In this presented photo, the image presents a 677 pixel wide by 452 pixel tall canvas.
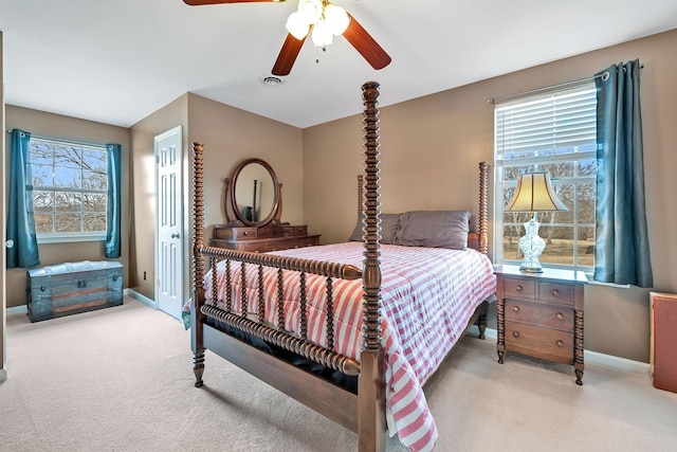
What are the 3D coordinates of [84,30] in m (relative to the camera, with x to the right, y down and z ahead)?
(-1.80, -1.38, 2.11)

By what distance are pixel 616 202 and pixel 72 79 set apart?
4764 mm

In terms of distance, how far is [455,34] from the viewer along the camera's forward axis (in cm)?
217

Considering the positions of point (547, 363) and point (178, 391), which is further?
point (547, 363)

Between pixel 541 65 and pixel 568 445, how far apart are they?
2801 millimetres

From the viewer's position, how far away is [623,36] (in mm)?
2176

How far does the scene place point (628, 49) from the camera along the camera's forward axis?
2.24 metres

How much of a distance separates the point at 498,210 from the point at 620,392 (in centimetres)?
156

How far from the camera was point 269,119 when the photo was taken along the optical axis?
4.01m

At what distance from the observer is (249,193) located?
3725 mm

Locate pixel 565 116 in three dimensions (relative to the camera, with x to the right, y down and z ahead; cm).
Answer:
(194, -93, 254)

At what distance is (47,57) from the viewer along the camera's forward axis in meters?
2.47

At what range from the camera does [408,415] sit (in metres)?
1.12

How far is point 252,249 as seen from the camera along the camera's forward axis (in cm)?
320

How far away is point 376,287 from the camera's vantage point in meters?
1.11

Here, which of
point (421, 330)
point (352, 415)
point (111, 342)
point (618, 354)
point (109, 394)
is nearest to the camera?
point (352, 415)

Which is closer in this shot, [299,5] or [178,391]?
[299,5]

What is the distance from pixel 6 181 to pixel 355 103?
408 centimetres

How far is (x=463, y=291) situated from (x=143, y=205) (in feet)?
13.4

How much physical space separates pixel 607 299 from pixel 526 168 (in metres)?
1.23

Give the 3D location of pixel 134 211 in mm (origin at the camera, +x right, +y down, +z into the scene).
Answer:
(-2892, -210, 4234)

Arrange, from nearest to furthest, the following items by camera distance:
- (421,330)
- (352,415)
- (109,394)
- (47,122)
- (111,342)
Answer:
(352,415), (421,330), (109,394), (111,342), (47,122)

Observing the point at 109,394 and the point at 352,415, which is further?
the point at 109,394
